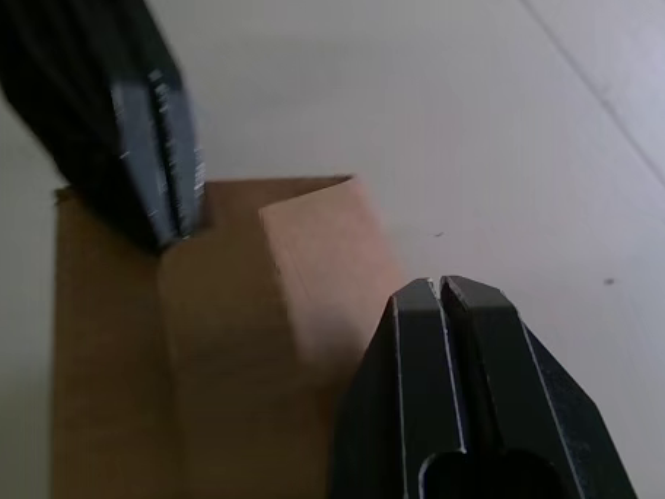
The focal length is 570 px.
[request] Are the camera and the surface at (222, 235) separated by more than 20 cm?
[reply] No
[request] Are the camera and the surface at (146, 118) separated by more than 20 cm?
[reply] No
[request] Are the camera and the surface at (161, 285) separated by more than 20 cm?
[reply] No
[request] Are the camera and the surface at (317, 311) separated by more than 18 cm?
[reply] No
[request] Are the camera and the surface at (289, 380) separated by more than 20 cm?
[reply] No
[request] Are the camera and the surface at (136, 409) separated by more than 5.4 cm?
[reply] Yes
